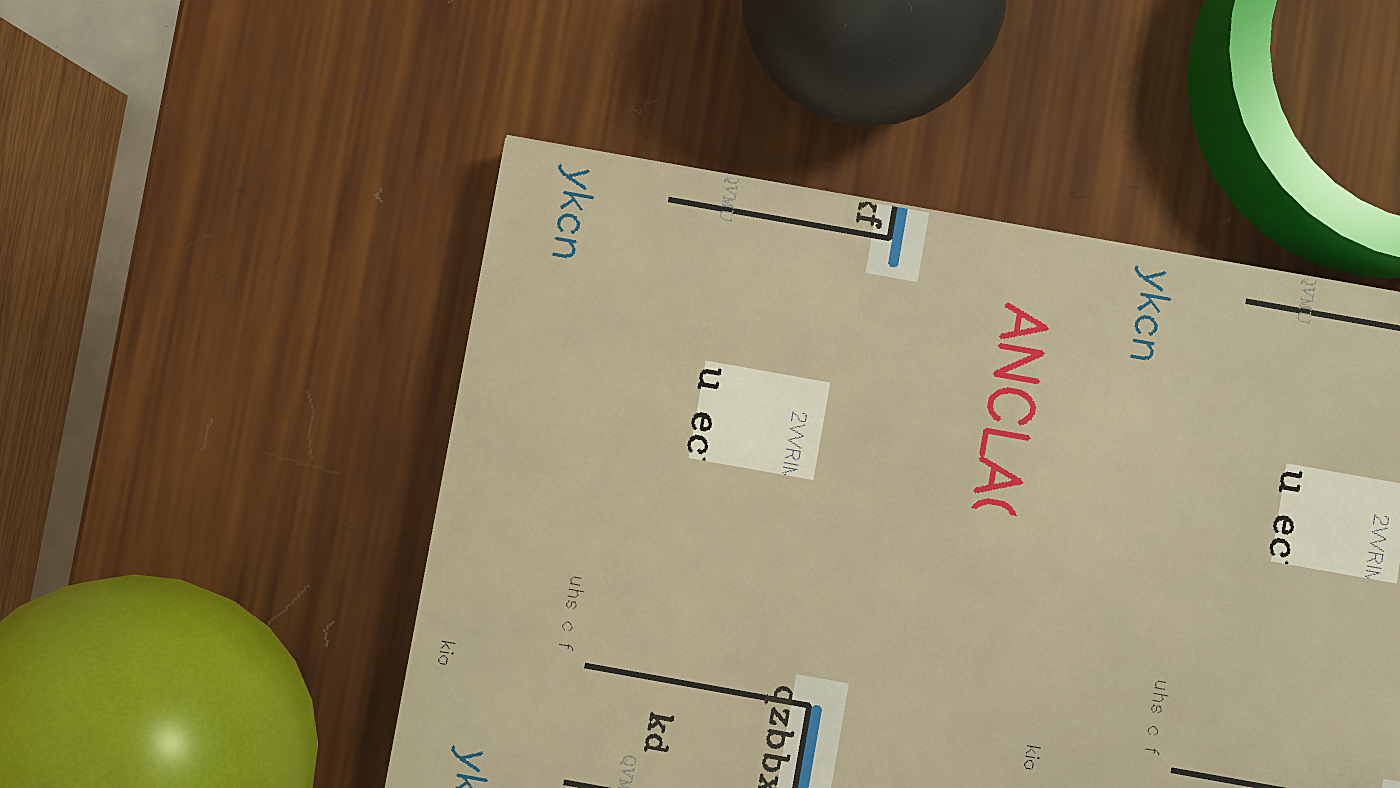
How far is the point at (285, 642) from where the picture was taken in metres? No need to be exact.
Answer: 0.29 m.
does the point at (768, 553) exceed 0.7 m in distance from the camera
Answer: No.
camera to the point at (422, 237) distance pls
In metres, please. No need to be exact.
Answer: 0.30 m.
